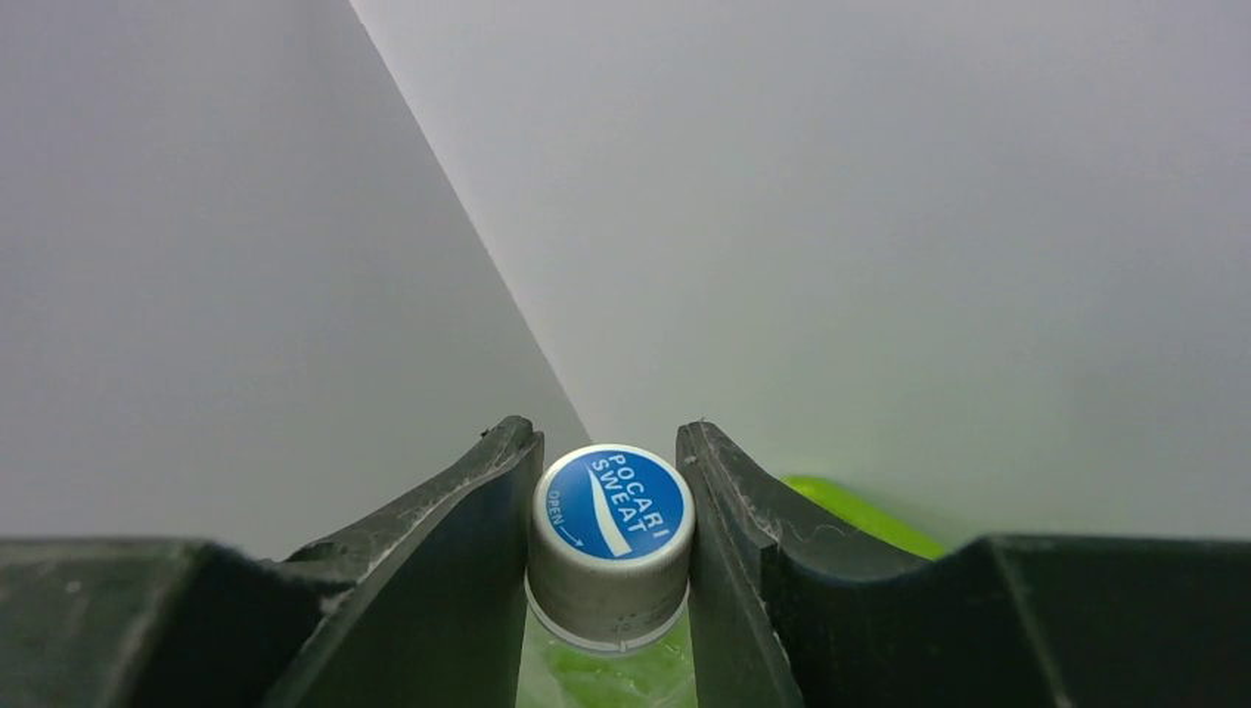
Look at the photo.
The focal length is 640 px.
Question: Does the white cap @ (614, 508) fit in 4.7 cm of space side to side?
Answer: Yep

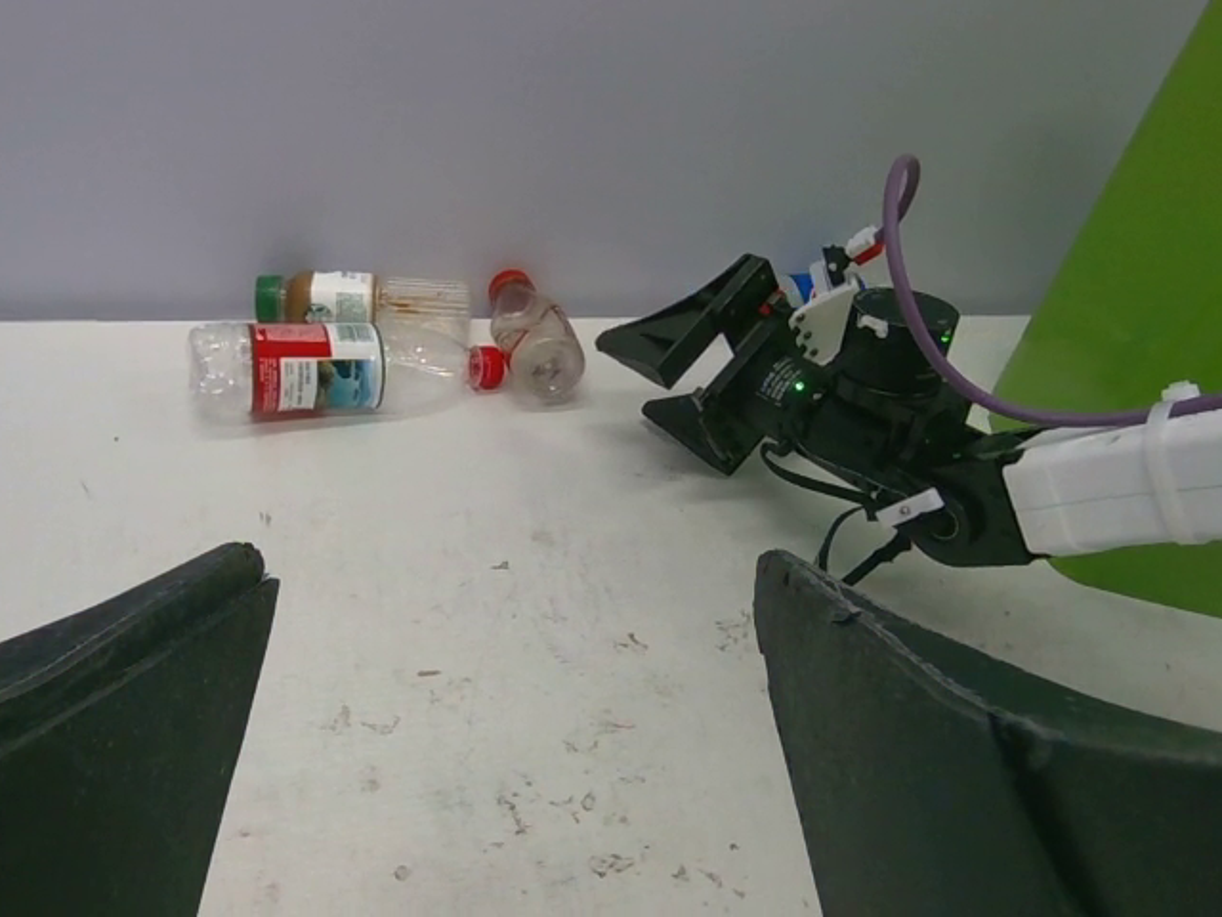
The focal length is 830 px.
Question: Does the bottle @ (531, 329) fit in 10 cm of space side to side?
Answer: Yep

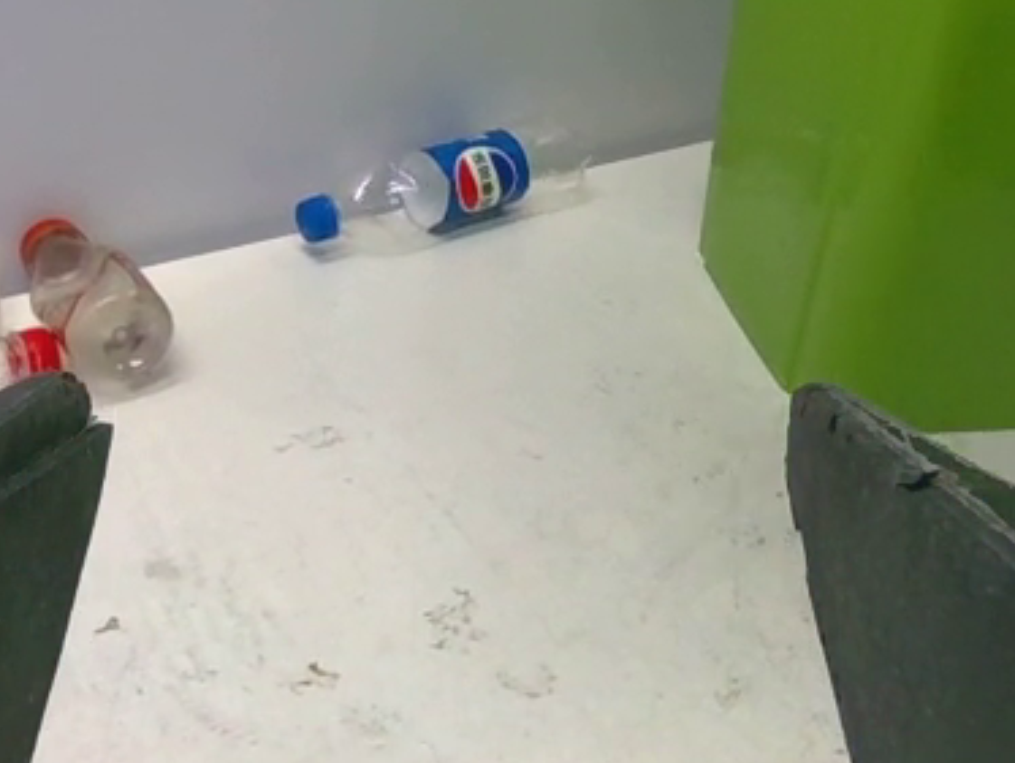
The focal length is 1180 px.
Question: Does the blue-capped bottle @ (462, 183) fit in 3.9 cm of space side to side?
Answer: Nope

